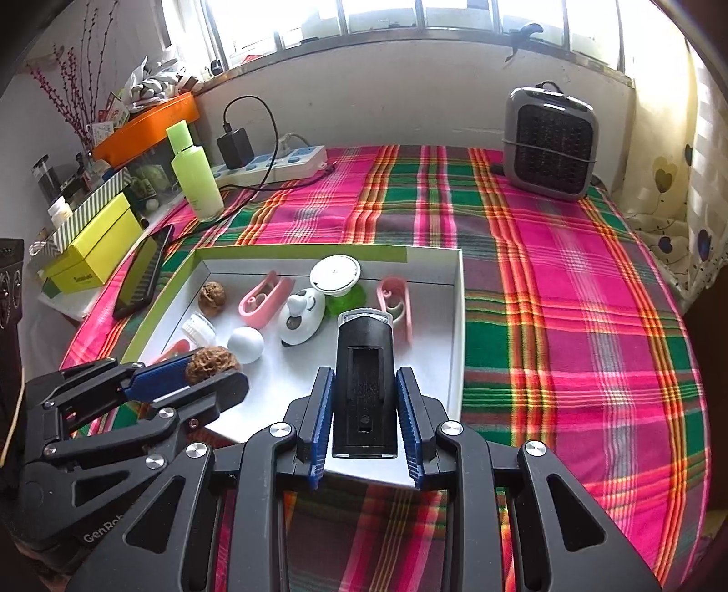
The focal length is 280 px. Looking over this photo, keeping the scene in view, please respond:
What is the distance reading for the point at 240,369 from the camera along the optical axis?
13.4 centimetres

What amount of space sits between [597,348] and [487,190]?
222 mm

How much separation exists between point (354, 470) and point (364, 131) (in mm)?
550

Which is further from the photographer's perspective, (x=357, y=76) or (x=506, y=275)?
(x=357, y=76)

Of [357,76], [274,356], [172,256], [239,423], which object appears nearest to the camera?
[239,423]

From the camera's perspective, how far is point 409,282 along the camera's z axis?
209mm

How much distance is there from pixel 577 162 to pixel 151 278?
519 millimetres

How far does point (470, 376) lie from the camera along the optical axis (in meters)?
0.159

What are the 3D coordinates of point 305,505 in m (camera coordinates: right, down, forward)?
(-0.031, 0.109, 0.124)

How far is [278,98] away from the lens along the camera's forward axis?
443 mm

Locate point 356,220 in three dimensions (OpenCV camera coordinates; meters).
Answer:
(-0.005, -0.084, 0.268)

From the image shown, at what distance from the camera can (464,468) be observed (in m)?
0.060

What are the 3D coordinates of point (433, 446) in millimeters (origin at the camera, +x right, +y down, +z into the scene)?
(21, 41, 73)

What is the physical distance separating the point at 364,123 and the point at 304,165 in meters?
0.206

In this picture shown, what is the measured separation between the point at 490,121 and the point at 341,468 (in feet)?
1.841

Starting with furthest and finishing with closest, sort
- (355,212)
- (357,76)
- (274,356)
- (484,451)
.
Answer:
(357,76) > (355,212) > (274,356) > (484,451)

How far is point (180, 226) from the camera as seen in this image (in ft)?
1.197

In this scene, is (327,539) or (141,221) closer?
(327,539)

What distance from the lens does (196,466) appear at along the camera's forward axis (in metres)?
0.057

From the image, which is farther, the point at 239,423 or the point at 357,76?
the point at 357,76

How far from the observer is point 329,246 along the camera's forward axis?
0.659 ft

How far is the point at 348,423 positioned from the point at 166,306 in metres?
0.205

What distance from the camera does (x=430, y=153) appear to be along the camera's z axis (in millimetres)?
379
